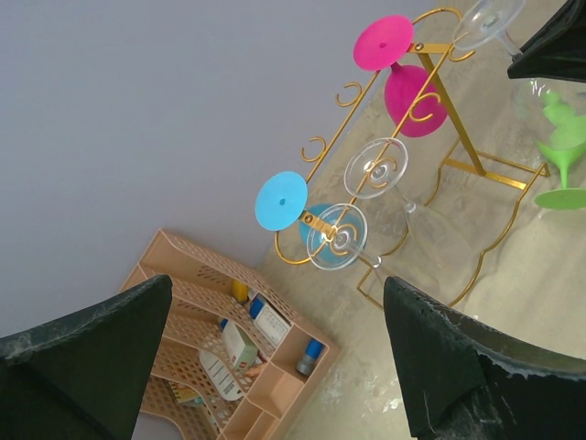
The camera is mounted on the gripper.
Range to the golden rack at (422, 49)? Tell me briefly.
38.9 centimetres.
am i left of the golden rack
yes
